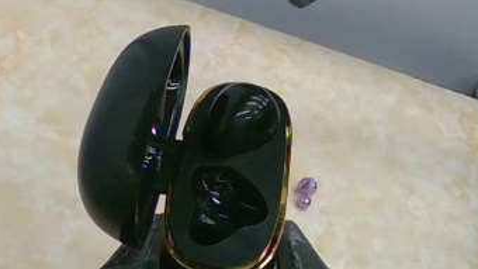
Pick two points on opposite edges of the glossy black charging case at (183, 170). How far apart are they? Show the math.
Real size: about 4.2 cm
Edges: (94, 103), (277, 242)
Size in pixels = sqrt((277 - 94)^2 + (242 - 103)^2) = 230 px
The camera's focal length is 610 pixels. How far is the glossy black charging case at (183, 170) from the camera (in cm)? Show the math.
Depth = focal length * real size / size in pixels = 610 * 4.2 / 230 = 11.1 cm
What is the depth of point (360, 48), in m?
0.83
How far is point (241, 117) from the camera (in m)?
0.12
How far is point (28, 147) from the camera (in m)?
0.55
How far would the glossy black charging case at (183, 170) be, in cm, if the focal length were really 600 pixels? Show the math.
Depth = focal length * real size / size in pixels = 600 * 4.2 / 230 = 11.0 cm
